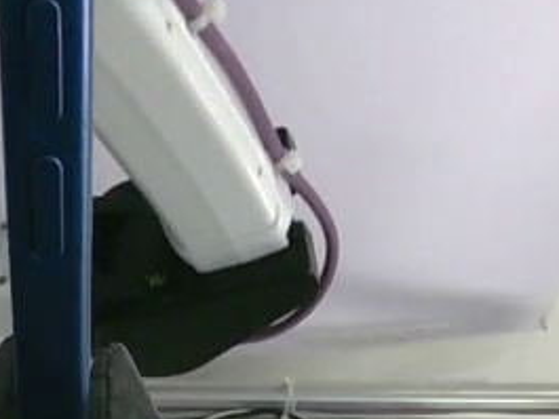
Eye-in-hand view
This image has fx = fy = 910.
Prompt: In terms of depth, which comes first from the camera: point column 252, row 243 or point column 427, row 110? Answer in JSON.
Response: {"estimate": "point column 252, row 243"}

Prompt: For this image, determine the depth of the phone at column 41, row 53. Report lengths in cm. Answer in JSON.
Response: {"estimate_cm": 8.0}

Prompt: Give the depth of point column 230, row 409 relative to the camera. Report lengths in cm. Answer in JSON.
Response: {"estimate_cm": 85.5}

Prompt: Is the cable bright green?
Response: No, it's purple.

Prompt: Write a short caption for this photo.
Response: A blue object with side buttons stands in the foreground, with a white and black robot arm and a purple cable behind it.

Prompt: I need the actual distance from point column 230, row 409 to point column 176, row 20, not the on-screen one. Report lengths in cm. Answer in JSON.
Response: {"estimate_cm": 57.8}

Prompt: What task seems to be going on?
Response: Holding or handling a phone

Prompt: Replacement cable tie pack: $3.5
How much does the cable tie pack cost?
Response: $3.5

